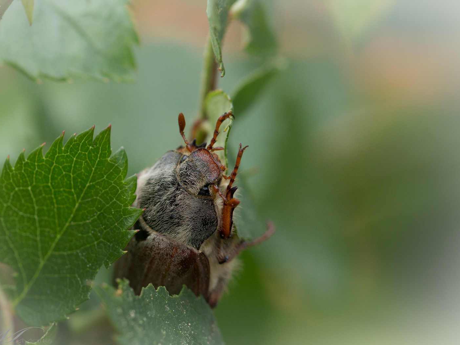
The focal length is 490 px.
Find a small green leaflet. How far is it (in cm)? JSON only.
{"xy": [58, 222], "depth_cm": 5.6}
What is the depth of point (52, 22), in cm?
7.1
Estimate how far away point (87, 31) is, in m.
0.071
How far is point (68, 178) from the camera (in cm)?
5.6
